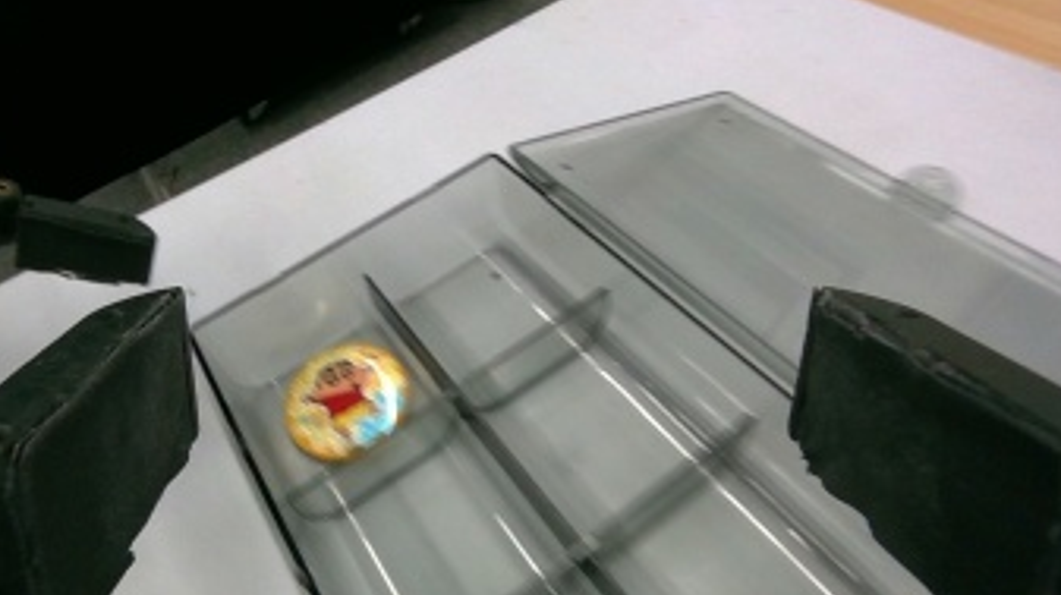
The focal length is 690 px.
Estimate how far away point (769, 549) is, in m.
0.18
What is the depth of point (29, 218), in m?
0.20
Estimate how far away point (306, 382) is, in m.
0.24
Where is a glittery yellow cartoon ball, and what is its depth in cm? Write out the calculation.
Pixel: (347, 391)
Edges: (288, 429), (403, 371)
Span in pixels = sqrt((403 - 288)^2 + (429 - 371)^2) = 129 px
Actual span ≈ 4.3 cm
Depth = focal length * actual span / span in pixels = 690 * 4.3 / 129 = 23.0 cm
